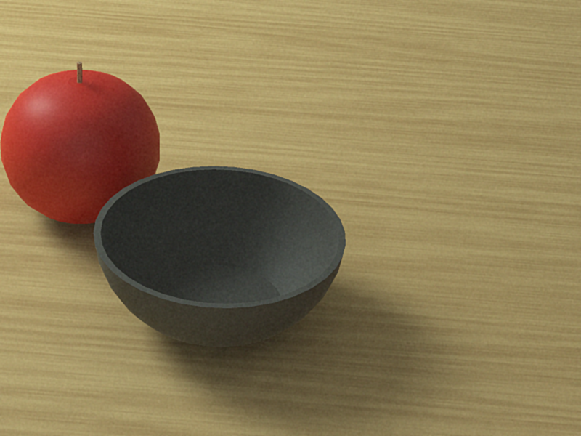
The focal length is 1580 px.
Q: Depth of the surface at (287, 38) minus depth of the bowl located at (218, 253)? Tell me briefly.
A: The surface at (287, 38) sits 7.9 in further back.
Q: Depth of the surface at (120, 74) minus depth of the surface at (40, 136)? Tell me briefly.
A: The surface at (120, 74) sits 6.6 in further back.
Q: the depth at the surface at (489, 393)? Tell me briefly.
A: Depth: 26.4 in.
Q: Determine whether the surface at (162, 263) is located at a distance greater than 10 in from the camera.
A: yes
Q: Straight-line distance, the surface at (40, 136) to the bowl located at (218, 253)? Tell me briefly.
A: roughly 3.8 in
